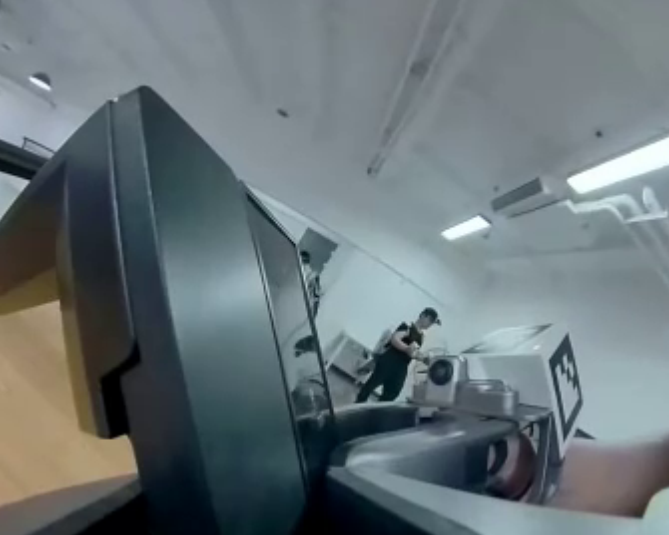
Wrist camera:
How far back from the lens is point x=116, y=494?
From the lens, point x=116, y=494 is about 0.2 ft away.
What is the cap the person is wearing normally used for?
Covering the head and shading the eyes
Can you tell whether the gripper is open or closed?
No, it isn't clear from this view whether the gripper is open or closed.
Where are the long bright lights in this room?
The long bright lights are on the ceiling.
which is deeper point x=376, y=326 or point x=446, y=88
Between point x=376, y=326 and point x=446, y=88, the one lying at greater depth is point x=376, y=326.
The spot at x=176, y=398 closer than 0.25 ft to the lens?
Yes
